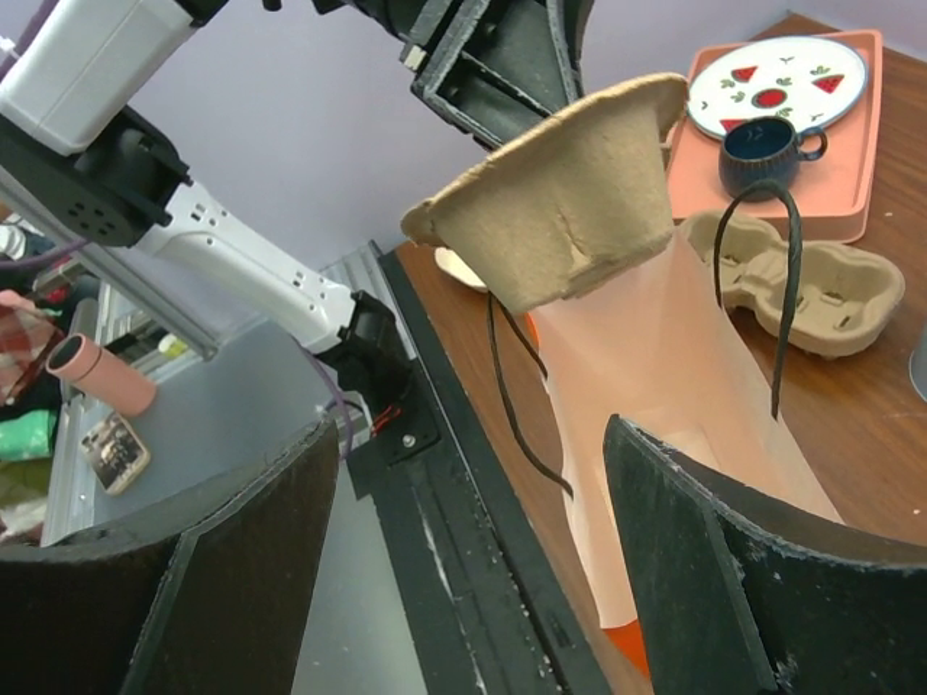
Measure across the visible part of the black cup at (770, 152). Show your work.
True span ≈ 12.0 cm
Edges: (718, 163), (826, 142)
Span in pixels = √((826 − 718)² + (163 − 142)²) = 110 px
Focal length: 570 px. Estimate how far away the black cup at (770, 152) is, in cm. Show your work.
Depth = focal length × true span ÷ span in pixels = 570 × 12.0 ÷ 110 = 62.2 cm
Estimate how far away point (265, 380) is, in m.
0.806
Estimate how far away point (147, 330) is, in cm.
107.1
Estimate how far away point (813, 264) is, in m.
0.544
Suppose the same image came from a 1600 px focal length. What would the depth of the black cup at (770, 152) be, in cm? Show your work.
Depth = focal length × true span ÷ span in pixels = 1600 × 12.0 ÷ 110 = 174.5 cm
